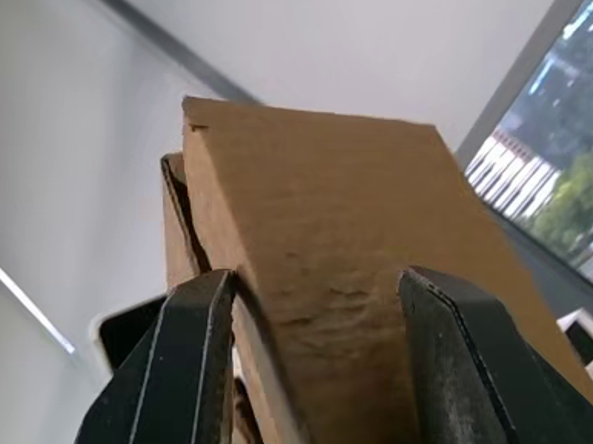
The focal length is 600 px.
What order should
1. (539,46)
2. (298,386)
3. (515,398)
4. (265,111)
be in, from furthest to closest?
(539,46), (265,111), (298,386), (515,398)

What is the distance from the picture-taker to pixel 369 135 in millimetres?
142

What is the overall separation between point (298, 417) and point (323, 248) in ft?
0.11

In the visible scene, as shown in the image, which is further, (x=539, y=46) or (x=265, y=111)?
(x=539, y=46)

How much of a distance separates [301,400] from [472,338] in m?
0.03

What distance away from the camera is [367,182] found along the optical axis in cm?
13.1

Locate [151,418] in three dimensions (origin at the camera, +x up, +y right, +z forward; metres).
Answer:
(-0.021, -0.016, 0.063)

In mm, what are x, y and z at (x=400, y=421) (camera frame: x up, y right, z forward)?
(-31, 16, 93)

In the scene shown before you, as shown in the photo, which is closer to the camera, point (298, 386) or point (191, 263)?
point (298, 386)

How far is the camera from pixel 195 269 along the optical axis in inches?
5.29

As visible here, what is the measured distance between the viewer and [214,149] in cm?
11.7

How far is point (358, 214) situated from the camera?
0.12 meters

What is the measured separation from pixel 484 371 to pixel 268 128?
0.251ft

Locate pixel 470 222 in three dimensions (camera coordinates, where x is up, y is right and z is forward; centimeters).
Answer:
(0.0, 4.0, 13.7)

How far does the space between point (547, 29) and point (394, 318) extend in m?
0.89

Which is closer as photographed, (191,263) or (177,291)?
(177,291)

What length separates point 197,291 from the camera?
0.08 m

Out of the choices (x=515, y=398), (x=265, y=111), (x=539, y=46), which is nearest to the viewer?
(x=515, y=398)

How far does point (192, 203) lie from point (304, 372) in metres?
0.05

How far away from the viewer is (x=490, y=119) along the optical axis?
36.95 inches

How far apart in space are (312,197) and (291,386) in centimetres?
4.1

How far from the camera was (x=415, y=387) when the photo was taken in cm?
8.6

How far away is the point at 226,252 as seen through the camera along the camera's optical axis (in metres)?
0.12
